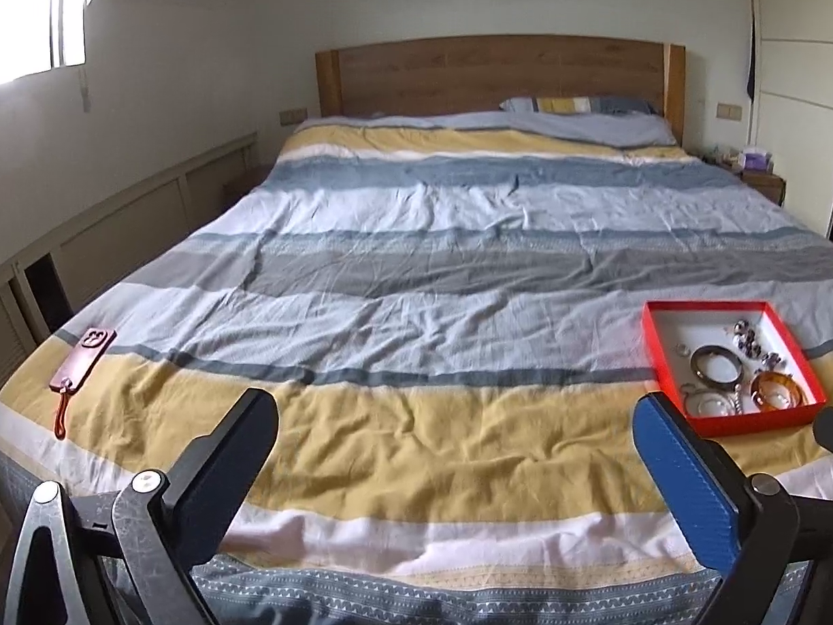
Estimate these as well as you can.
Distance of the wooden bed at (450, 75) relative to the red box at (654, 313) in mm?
1714
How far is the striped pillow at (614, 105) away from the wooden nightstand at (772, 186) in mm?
916
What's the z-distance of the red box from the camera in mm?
531
